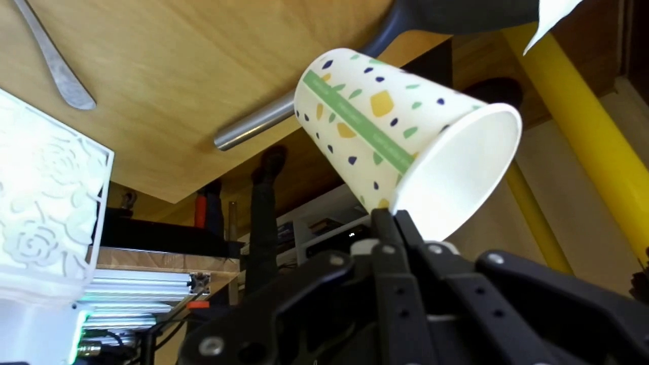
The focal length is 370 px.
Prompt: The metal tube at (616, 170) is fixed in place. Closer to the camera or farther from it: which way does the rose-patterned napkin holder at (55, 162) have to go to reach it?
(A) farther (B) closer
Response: (A)

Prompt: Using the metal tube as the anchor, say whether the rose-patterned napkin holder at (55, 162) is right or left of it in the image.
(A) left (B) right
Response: (A)

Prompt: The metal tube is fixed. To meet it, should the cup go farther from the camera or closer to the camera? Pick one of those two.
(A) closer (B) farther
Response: (B)

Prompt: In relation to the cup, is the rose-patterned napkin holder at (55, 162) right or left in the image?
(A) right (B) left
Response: (B)

